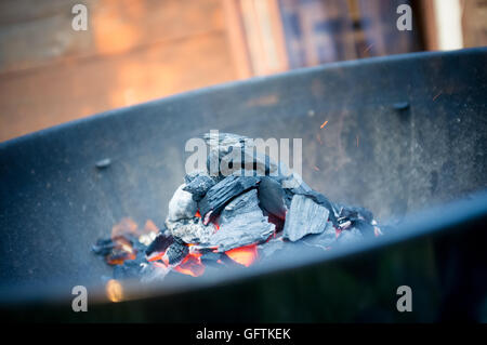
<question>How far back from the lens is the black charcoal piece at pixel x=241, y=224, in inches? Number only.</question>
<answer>24</answer>
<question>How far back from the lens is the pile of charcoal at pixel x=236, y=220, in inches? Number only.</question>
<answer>24</answer>
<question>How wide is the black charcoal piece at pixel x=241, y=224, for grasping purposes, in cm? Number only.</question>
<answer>5</answer>
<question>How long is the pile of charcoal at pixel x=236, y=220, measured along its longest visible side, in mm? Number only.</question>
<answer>303</answer>
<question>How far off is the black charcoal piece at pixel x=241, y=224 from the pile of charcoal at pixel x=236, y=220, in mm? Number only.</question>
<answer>11</answer>
